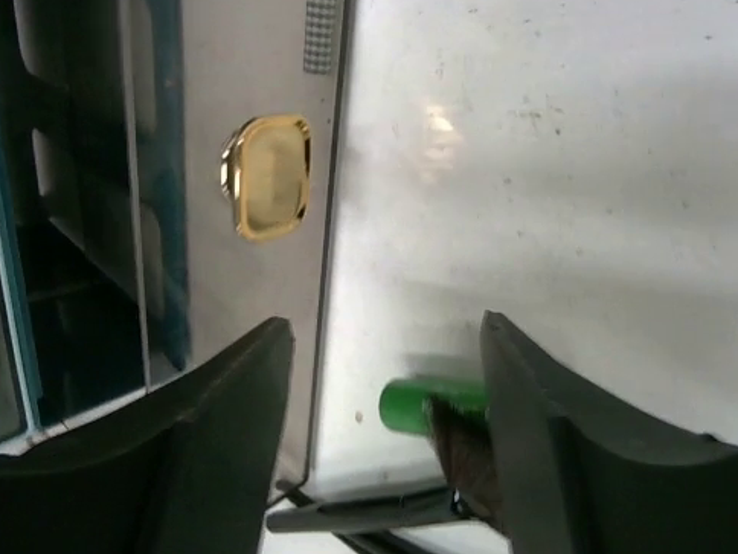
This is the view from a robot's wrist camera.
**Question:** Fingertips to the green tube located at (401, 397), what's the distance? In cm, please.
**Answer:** approximately 6.3 centimetres

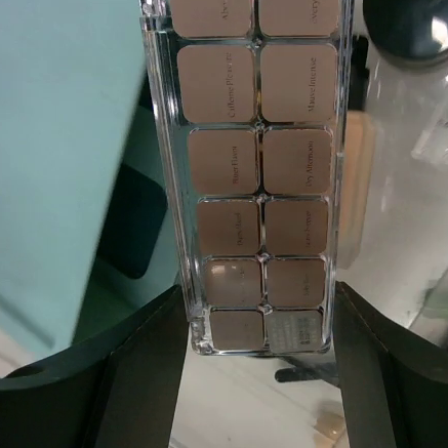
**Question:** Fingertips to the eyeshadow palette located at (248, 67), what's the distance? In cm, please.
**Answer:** approximately 7.9 centimetres

